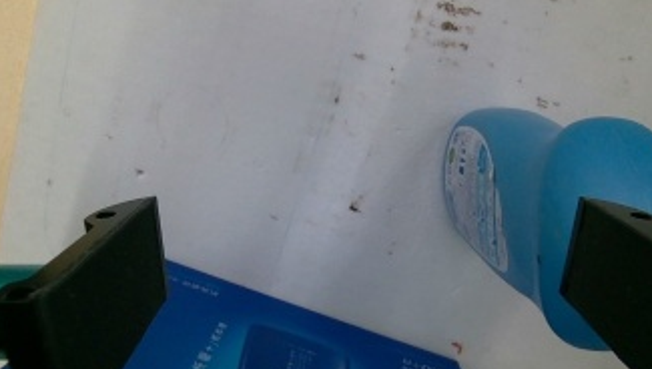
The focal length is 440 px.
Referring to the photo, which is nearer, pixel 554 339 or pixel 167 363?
pixel 167 363

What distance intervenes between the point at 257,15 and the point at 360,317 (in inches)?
8.94

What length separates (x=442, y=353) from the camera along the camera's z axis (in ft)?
1.078

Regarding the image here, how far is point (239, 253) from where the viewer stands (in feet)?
1.054

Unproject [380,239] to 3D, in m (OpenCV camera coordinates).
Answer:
(0.039, 0.040, 0.315)

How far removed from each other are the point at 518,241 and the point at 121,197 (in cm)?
27.0

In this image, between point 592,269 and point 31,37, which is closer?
point 592,269

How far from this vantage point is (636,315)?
0.080m

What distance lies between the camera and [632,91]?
29.2cm

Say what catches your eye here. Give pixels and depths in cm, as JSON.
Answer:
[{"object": "bottle", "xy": [550, 227], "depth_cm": 14.9}]

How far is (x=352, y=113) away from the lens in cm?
30.1

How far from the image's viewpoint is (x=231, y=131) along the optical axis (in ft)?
1.006

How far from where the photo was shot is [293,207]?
0.314 meters

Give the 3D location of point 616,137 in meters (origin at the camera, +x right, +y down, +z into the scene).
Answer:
(0.098, -0.016, 0.147)

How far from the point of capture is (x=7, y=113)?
316 millimetres

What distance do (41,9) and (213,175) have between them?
0.158 metres

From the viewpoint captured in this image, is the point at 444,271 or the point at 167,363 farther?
the point at 444,271

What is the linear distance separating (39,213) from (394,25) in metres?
0.290
